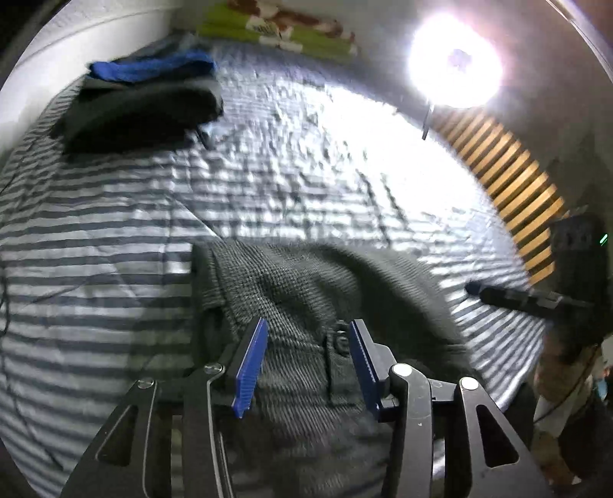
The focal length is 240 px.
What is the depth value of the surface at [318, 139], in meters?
0.414 meters
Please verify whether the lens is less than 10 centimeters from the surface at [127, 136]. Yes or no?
no
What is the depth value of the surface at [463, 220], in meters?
0.498 meters
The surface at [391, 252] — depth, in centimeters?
26.0 centimeters
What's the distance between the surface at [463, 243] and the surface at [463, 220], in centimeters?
10.1 centimeters
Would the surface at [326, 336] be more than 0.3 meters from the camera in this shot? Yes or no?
no
